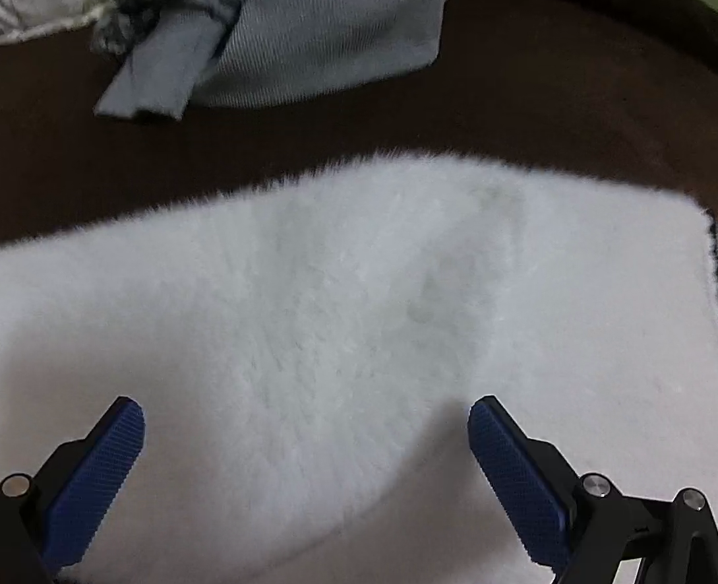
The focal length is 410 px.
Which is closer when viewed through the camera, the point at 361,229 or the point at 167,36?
the point at 361,229

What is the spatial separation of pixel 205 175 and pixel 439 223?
12.2 centimetres

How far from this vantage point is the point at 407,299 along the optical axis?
0.136 meters

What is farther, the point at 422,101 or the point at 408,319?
the point at 422,101

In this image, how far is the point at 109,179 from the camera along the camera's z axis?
19.4 centimetres

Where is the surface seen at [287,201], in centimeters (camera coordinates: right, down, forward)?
(-2.8, -3.6, 15.8)

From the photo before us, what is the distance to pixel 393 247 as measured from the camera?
0.475ft

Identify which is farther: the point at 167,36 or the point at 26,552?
the point at 167,36

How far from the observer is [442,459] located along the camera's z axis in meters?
0.114

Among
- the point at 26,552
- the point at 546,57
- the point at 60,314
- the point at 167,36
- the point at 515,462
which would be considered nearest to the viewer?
the point at 26,552

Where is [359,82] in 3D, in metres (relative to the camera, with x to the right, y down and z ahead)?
(0.003, -0.129, 0.228)

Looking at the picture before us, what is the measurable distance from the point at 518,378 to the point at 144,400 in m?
0.125

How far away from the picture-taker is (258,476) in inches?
4.36

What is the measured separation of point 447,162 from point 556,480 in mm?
129

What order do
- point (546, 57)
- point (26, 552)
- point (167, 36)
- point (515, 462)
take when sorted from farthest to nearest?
point (546, 57), point (167, 36), point (515, 462), point (26, 552)

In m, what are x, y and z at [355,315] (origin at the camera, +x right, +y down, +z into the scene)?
(-0.001, 0.008, 0.135)

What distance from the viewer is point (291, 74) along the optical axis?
0.211 m

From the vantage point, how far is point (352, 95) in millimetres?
223

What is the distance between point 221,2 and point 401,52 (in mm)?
123

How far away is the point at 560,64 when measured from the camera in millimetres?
247

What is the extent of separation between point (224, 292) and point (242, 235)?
0.083 feet

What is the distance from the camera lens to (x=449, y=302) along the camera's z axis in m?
0.135

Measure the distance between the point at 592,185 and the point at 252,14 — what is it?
0.195 metres
